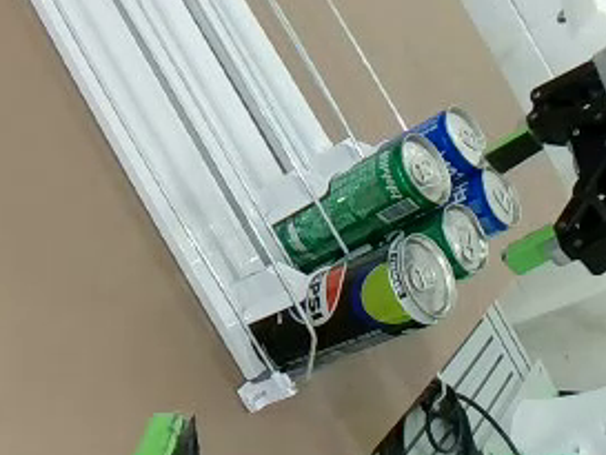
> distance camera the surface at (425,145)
About 0.532 m
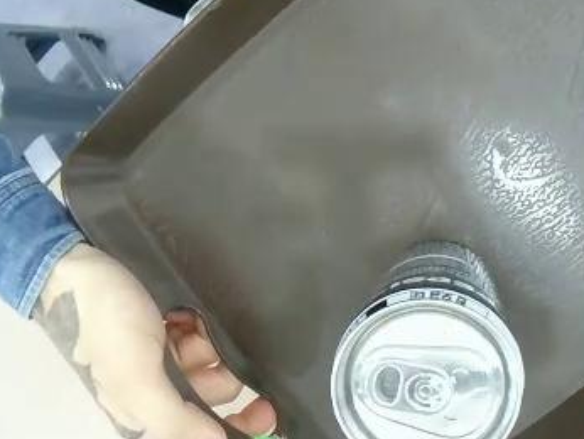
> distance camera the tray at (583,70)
About 0.260 m
